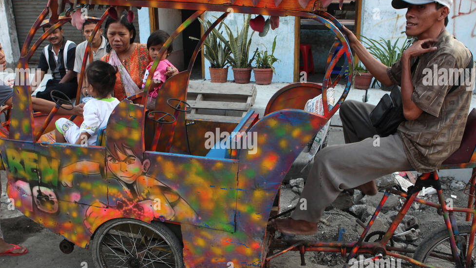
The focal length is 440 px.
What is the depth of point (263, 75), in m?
6.66
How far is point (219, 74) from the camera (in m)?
6.66
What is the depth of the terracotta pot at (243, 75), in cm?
658.2
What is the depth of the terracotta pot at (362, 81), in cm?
610.2
